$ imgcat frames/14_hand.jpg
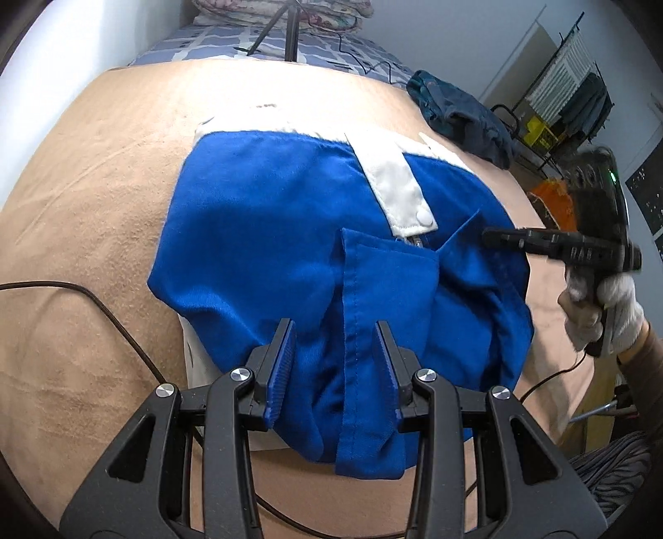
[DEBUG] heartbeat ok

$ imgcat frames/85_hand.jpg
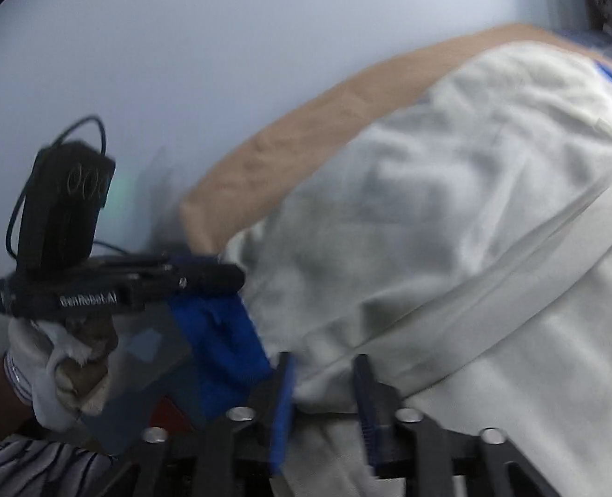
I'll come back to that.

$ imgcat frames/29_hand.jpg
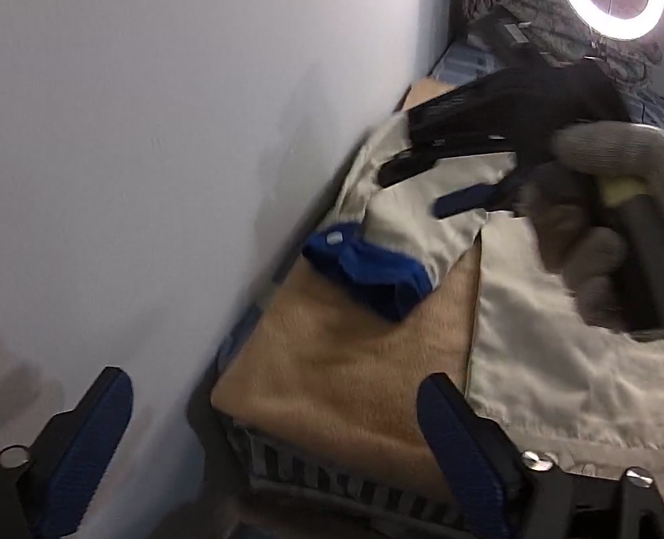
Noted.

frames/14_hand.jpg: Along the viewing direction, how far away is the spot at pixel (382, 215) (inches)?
6.5

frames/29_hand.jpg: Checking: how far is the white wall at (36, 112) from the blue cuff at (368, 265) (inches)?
10.9

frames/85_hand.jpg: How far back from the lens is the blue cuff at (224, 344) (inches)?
5.4

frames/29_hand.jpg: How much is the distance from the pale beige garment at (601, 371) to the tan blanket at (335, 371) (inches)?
9.0

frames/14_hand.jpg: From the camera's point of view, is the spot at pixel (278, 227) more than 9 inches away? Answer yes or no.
No.

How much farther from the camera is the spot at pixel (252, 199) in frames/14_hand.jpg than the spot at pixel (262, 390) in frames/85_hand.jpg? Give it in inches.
1.7

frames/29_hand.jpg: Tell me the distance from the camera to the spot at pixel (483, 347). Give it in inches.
12.2

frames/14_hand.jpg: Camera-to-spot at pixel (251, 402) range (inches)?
2.7

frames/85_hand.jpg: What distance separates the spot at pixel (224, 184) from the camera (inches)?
11.2

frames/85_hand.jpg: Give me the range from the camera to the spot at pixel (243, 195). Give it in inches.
10.5

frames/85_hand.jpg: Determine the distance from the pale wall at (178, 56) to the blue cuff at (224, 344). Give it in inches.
11.9

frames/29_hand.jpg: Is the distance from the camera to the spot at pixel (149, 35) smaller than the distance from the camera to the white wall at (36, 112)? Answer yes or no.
No.

